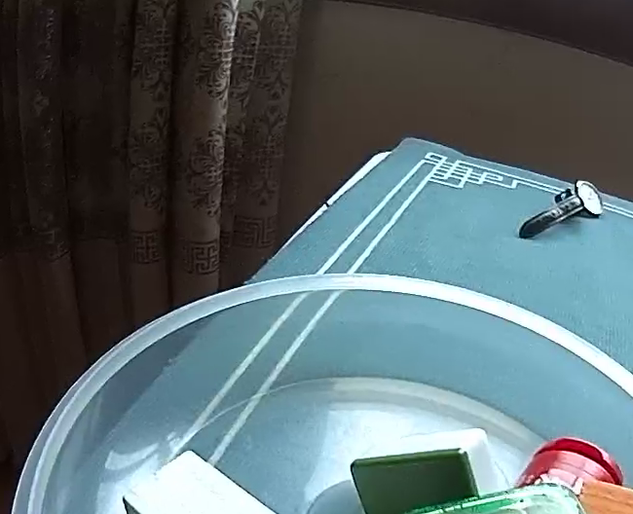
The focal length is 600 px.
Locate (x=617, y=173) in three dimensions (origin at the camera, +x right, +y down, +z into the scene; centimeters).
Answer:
(38.2, -12.7, 71.0)

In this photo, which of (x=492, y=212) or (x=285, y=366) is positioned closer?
(x=285, y=366)

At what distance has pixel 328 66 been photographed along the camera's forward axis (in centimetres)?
80.2

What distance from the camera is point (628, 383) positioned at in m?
0.205

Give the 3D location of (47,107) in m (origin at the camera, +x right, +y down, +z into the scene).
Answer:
(-0.346, -0.209, 0.704)

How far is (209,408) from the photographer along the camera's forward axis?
0.733 feet

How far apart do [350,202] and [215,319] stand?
0.663ft

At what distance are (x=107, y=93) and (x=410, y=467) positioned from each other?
74.2cm

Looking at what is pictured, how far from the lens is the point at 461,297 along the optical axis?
0.803ft

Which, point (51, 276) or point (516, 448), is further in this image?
point (51, 276)

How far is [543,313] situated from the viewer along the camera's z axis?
0.307 metres

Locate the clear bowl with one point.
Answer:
(106, 441)

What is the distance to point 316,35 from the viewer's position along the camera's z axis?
0.793 meters

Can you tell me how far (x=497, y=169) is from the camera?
1.728 feet

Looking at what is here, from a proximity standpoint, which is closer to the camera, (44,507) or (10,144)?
(44,507)

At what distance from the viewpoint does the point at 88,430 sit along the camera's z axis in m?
0.176

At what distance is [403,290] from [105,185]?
664 mm

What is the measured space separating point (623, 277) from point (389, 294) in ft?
0.664
